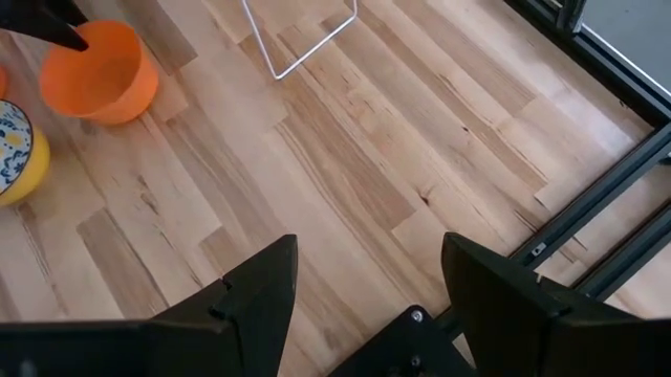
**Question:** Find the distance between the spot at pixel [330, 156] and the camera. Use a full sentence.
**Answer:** The distance from the camera to the spot at pixel [330, 156] comes out to 36.4 centimeters.

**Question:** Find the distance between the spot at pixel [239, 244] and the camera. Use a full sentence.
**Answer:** The distance from the camera to the spot at pixel [239, 244] comes out to 34.9 centimeters.

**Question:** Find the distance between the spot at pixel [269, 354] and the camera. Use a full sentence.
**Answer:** The distance from the camera to the spot at pixel [269, 354] comes out to 7.8 centimeters.

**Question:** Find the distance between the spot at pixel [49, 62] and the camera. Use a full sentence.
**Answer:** The distance from the camera to the spot at pixel [49, 62] comes out to 36.6 centimeters.

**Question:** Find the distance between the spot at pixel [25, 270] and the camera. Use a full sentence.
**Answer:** The distance from the camera to the spot at pixel [25, 270] comes out to 36.0 centimeters.

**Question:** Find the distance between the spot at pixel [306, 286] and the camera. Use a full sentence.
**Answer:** The distance from the camera to the spot at pixel [306, 286] comes out to 33.3 centimeters.

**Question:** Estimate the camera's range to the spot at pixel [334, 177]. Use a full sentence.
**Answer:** The estimated depth of the spot at pixel [334, 177] from the camera is 35.8 centimeters.

